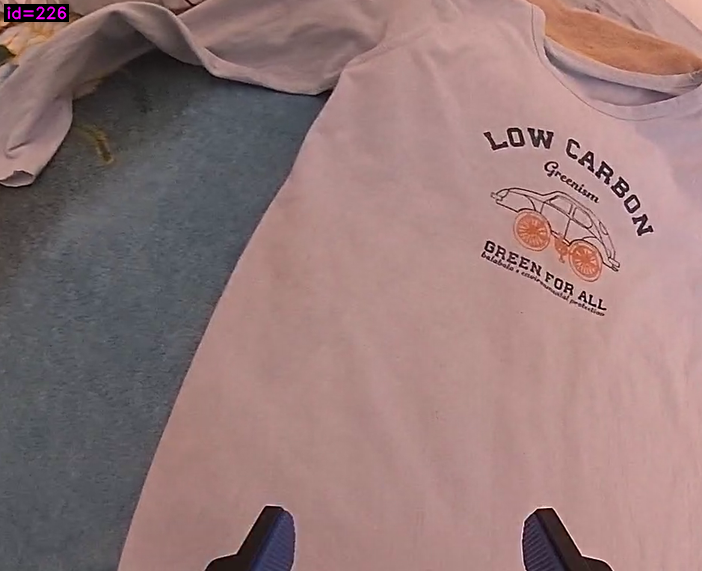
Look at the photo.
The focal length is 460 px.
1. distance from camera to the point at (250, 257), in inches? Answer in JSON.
{"value_in": 8.6}
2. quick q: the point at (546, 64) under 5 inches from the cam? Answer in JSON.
{"value": false}
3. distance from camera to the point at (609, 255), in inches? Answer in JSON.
{"value_in": 10.5}
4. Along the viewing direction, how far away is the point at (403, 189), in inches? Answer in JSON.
{"value_in": 9.6}
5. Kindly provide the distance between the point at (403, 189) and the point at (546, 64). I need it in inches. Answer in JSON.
{"value_in": 6.6}
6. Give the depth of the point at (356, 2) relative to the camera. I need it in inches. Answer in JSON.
{"value_in": 10.4}
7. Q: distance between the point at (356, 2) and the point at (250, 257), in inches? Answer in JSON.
{"value_in": 7.4}
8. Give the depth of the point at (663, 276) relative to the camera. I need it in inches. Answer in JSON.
{"value_in": 10.7}
